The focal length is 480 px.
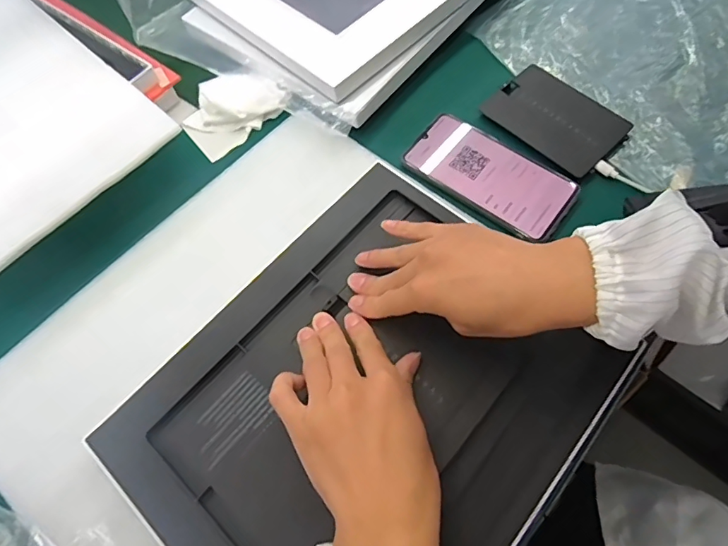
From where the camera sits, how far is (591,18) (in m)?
0.50

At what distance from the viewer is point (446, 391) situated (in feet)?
1.12

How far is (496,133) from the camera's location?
1.444 ft

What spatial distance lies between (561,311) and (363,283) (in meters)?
0.15

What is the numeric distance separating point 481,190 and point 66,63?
40.2 centimetres

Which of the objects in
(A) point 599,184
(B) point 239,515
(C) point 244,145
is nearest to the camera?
(B) point 239,515

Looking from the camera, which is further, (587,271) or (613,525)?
(613,525)

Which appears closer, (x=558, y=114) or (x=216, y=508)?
(x=216, y=508)

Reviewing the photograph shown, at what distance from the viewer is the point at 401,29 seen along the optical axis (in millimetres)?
448

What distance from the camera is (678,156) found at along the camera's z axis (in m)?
0.41

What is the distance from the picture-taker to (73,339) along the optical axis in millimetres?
393

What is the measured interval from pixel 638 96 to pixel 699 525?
0.42 m

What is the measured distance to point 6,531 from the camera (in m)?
0.32

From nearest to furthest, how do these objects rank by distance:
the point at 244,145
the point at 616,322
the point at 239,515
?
the point at 616,322
the point at 239,515
the point at 244,145

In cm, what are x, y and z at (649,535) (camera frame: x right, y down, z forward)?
(26.8, 24.4, 45.6)

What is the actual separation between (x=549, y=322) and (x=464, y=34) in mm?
370

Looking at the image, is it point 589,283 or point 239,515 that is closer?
point 589,283

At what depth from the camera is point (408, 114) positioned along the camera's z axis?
1.505ft

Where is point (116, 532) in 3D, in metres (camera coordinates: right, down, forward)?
(-0.159, 0.167, 0.333)

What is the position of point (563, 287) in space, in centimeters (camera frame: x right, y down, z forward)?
(11.1, 0.8, 26.6)

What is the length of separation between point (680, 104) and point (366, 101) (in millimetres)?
300

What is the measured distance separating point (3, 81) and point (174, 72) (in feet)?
0.48

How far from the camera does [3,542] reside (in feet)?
1.05
